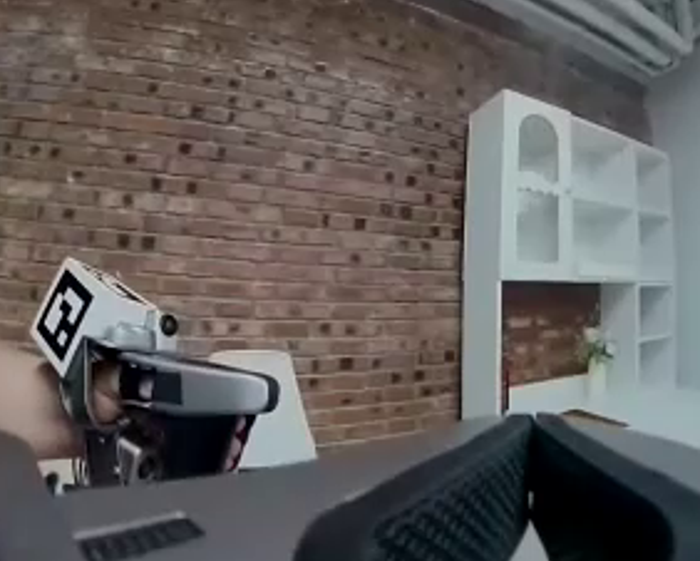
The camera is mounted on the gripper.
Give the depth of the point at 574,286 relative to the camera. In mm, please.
It's 1513 mm away.
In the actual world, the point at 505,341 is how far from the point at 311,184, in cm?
The distance is about 95.4 cm.
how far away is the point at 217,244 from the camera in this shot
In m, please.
That's 1.275 m.
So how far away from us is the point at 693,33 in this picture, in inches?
The camera is 44.8 in from the point at 693,33.
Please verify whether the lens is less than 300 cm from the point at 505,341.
yep
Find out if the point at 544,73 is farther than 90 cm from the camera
yep
